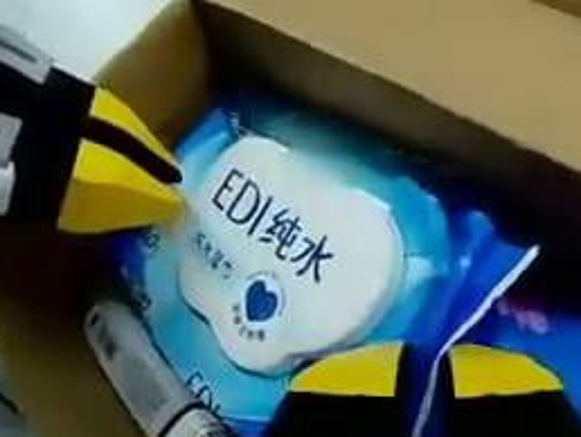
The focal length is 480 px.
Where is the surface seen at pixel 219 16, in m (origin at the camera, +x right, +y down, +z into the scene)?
(-0.033, -0.082, 0.186)

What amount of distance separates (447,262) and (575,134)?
5.0 centimetres

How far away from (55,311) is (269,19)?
0.164m

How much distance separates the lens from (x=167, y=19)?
194mm

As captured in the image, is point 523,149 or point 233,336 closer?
point 523,149

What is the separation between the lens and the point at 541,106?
11.4 cm

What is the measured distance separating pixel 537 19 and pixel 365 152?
0.114 meters

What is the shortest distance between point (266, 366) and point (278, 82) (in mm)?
108

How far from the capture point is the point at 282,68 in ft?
0.569

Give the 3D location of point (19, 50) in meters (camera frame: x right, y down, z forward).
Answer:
(-0.114, -0.059, 0.161)

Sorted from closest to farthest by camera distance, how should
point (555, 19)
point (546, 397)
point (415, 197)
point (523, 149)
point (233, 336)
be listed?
point (546, 397) < point (523, 149) < point (415, 197) < point (233, 336) < point (555, 19)

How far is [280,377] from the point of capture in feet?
0.485

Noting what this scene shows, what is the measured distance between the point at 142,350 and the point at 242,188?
0.082 metres

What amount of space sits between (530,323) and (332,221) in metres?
0.069

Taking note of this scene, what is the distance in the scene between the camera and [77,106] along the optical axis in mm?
167

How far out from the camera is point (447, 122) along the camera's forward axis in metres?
0.117

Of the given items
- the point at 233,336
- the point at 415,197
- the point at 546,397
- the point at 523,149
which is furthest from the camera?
the point at 233,336

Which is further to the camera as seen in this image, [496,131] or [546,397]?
[496,131]

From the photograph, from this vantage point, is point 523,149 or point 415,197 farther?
point 415,197

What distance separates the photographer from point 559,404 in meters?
0.072

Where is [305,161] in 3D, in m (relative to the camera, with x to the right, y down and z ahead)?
(0.005, -0.021, 0.176)

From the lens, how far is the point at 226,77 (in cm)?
22.3

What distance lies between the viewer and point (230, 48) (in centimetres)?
19.8
